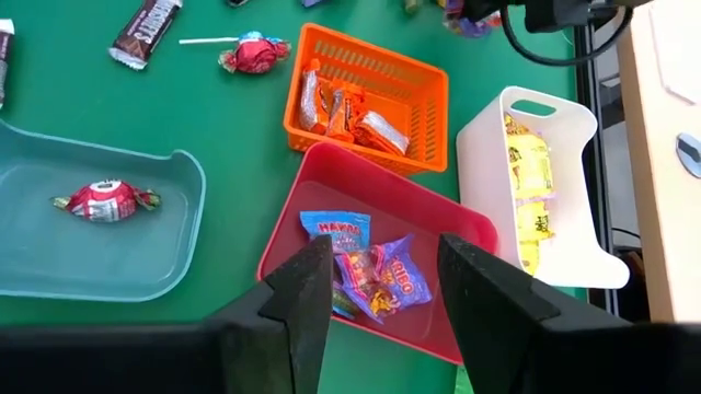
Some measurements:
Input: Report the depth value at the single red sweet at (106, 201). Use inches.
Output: 10.0 in
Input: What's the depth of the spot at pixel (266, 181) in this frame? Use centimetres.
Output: 32.3 cm
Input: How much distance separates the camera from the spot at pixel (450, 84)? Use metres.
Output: 0.438 m
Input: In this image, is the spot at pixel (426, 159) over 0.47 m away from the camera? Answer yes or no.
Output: No
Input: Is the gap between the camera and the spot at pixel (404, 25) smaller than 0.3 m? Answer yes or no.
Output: No
